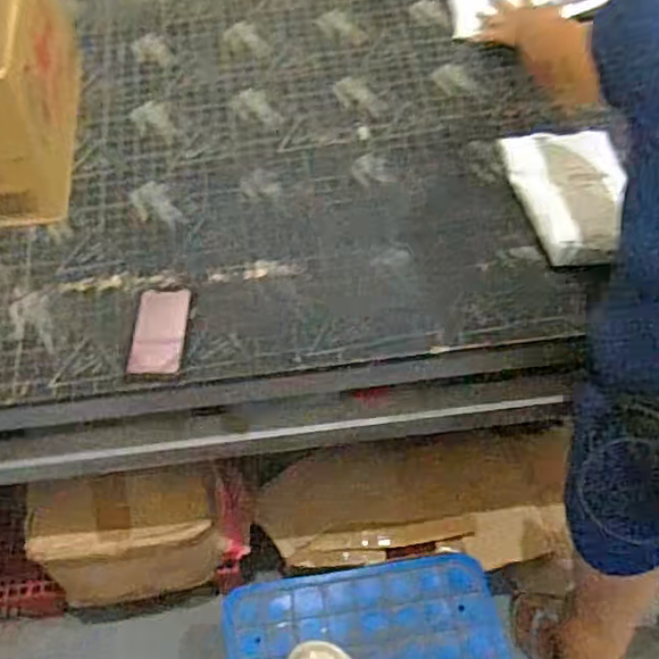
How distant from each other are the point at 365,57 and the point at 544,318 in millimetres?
611

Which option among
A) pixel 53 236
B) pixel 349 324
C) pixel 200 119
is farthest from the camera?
pixel 200 119

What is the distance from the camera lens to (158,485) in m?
1.238

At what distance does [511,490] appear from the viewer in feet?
4.584

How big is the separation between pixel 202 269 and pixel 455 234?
1.155ft

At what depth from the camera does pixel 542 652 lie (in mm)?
1349

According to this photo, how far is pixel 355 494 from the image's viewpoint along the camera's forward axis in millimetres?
1380

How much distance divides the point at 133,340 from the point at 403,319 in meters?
0.355

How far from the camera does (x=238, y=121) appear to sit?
3.931ft

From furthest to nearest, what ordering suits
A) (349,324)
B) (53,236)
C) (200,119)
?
(200,119) > (53,236) > (349,324)

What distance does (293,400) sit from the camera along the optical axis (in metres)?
1.030

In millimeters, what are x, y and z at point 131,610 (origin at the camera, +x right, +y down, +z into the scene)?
(-448, 632, 1442)

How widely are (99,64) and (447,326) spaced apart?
820mm

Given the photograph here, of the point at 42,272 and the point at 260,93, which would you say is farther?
the point at 260,93

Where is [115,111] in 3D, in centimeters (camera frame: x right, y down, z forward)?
(-36.3, -34.4, 122.2)

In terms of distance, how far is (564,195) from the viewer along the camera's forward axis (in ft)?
3.292

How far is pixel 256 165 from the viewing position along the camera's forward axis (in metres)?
1.122

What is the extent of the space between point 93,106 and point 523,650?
130.7 centimetres

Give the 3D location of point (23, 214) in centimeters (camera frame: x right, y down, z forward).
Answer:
(-46.5, -16.2, 106.5)

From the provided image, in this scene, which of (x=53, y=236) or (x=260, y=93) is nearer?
(x=53, y=236)

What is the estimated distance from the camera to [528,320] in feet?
3.058

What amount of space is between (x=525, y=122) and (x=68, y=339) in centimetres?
76.7
